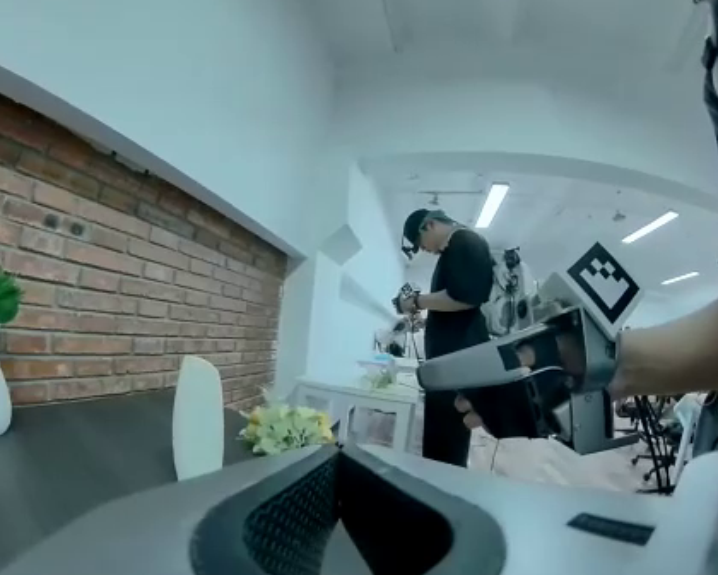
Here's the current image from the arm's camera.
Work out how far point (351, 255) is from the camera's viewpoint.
Approximately 182.9 centimetres
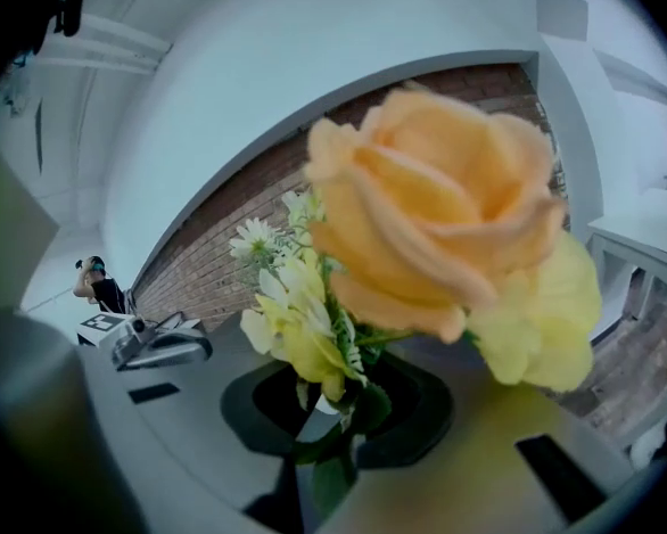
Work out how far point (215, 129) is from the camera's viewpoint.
Approximately 50.8 centimetres
